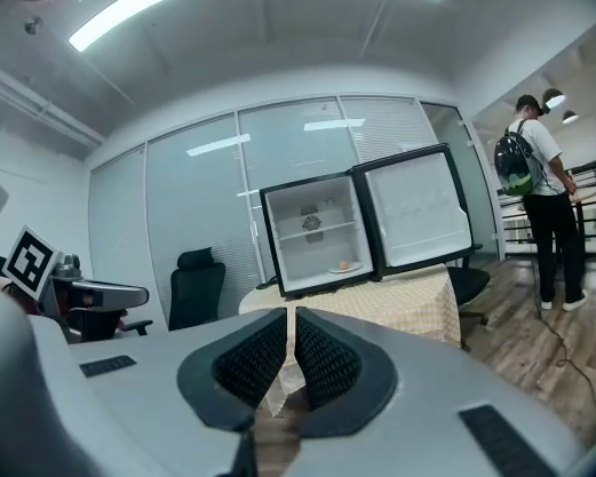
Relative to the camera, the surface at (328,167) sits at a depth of 150.7 cm.
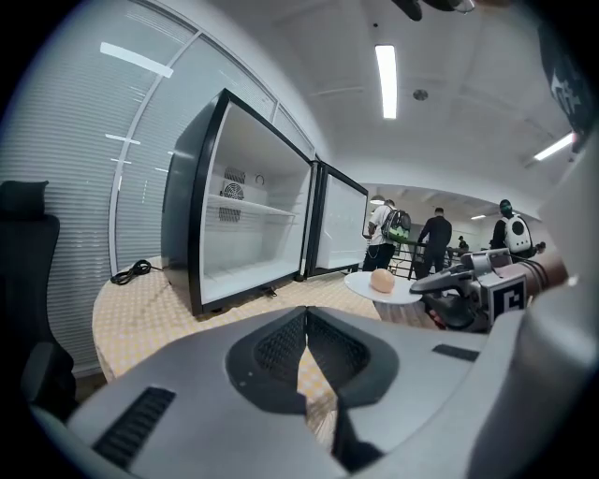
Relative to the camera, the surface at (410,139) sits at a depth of 219.7 cm.
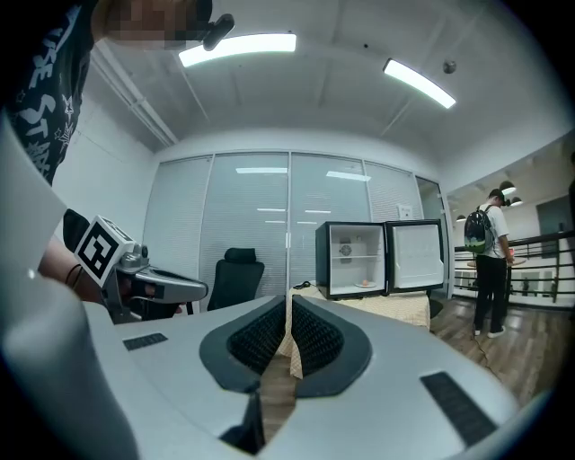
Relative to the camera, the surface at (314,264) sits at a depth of 153.0 cm.
